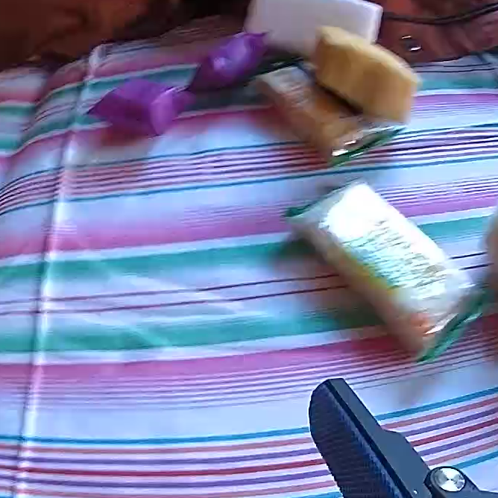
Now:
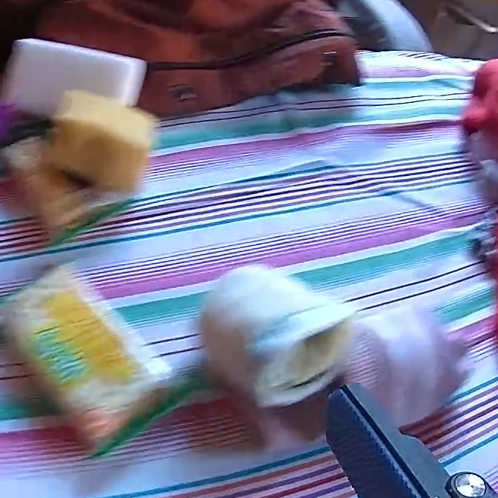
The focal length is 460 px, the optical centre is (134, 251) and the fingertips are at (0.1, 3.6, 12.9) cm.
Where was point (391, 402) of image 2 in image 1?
out of view
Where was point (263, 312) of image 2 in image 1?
out of view
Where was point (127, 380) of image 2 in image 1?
[443, 287]
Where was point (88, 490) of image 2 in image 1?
[410, 400]
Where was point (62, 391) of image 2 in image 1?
[388, 297]
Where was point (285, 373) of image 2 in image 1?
out of view
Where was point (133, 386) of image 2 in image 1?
[448, 293]
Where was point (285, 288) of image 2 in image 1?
out of view
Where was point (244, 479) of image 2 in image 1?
out of view
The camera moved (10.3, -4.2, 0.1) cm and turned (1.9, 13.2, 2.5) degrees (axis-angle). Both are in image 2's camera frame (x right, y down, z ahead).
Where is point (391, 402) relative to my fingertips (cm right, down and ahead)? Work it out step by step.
Same point in image 1: out of view, so can't triangulate
Estimated depth ~ 17.2 cm
Right of the camera ~ 11.4 cm
Down from the camera ~ 6.7 cm
From the fingertips = (right, down, depth) - fingertips = (11.4, 6.7, 17.2) - (0.1, 3.6, 12.9) = (11.3, 3.1, 4.3) cm
Between the fingers? no
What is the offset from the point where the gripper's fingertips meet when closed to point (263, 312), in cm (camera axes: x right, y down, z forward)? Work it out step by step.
Same point in image 1: out of view, so can't triangulate
Estimated depth ~ 17.6 cm
Right of the camera ~ 5.1 cm
Down from the camera ~ 2.4 cm
From the fingertips = (right, down, depth) - fingertips = (5.1, 2.4, 17.6) - (0.1, 3.6, 12.9) = (5.0, -1.2, 4.7) cm
Between the fingers? no
